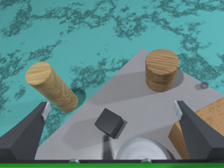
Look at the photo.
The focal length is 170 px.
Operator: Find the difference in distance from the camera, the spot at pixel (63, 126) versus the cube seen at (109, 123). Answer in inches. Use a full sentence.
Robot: The depth of the spot at pixel (63, 126) exceeds that of the cube seen at (109, 123) by 1.5 in.
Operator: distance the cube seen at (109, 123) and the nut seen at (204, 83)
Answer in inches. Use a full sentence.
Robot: The Euclidean distance from the cube seen at (109, 123) to the nut seen at (204, 83) measures 5.8 in.
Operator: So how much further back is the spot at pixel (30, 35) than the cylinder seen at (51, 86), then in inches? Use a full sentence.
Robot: In this image, the spot at pixel (30, 35) is behind the cylinder seen at (51, 86) by roughly 6.9 in.
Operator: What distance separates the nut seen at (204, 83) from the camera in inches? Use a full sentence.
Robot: The nut seen at (204, 83) is at a depth of 9.4 in.
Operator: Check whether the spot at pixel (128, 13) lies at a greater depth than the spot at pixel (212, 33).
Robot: yes
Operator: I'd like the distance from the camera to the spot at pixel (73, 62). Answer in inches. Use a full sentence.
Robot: The distance from the camera to the spot at pixel (73, 62) is 12.1 in.
